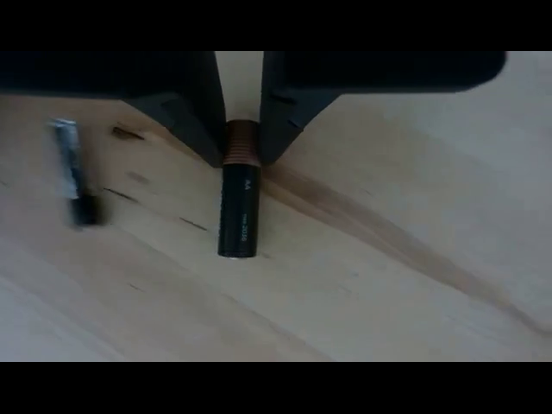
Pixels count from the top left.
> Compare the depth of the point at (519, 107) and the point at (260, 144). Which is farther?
point at (519, 107)
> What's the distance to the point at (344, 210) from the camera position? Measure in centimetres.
10.9
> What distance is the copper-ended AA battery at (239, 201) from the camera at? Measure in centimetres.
9.6
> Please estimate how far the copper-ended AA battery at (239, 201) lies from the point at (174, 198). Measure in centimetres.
3.2
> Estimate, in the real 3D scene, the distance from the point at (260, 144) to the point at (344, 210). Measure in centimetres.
4.5
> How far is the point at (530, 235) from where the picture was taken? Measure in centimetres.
10.5
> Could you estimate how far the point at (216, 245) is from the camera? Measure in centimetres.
11.0
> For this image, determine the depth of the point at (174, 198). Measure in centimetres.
11.2
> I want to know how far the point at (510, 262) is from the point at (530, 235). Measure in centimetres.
1.3
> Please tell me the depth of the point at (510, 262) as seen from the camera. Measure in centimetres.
10.5
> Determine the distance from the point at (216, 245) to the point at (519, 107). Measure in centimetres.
13.0
